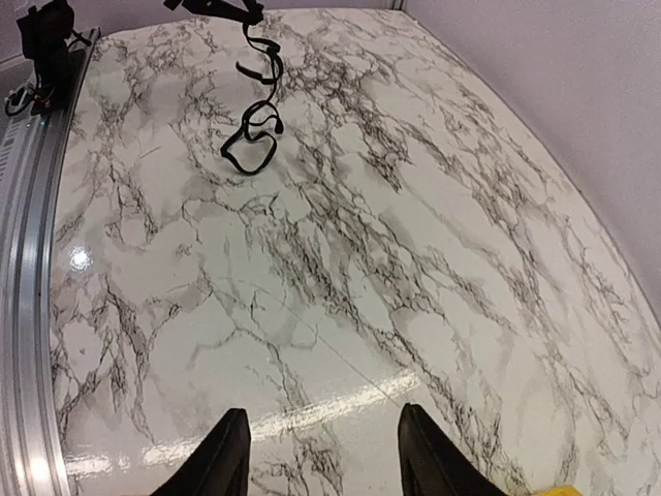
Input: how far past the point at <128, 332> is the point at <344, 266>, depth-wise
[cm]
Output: roughly 6.4 cm
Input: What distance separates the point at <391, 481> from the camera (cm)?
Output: roughly 23.3 cm
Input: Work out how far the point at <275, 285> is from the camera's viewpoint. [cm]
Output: roughly 31.2 cm
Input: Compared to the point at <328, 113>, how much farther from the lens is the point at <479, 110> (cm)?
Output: roughly 6.9 cm
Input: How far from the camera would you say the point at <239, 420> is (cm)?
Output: roughly 8.6 cm
